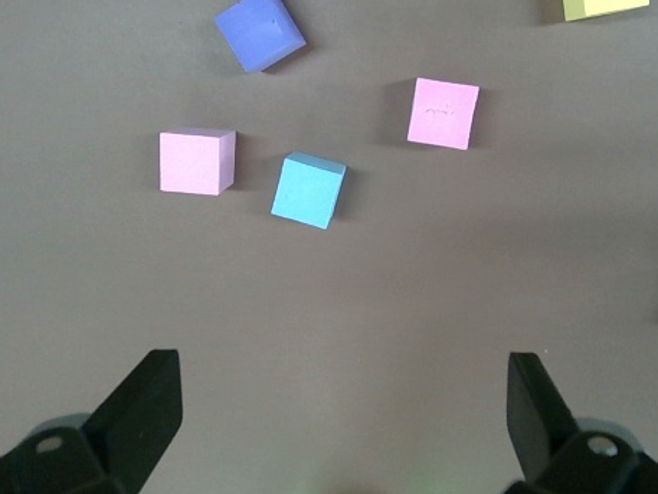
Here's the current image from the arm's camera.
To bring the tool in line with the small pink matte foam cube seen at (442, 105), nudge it right.
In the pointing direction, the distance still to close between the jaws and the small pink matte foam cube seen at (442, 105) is 39.3 cm.
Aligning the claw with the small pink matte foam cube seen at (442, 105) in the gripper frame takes 7.2 cm to the right and 9.4 cm up.
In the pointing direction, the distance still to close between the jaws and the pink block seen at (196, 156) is 40.2 cm.
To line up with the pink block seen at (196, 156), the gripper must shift left.
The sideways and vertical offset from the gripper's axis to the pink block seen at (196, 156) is 17.4 cm to the left and 4.4 cm up.
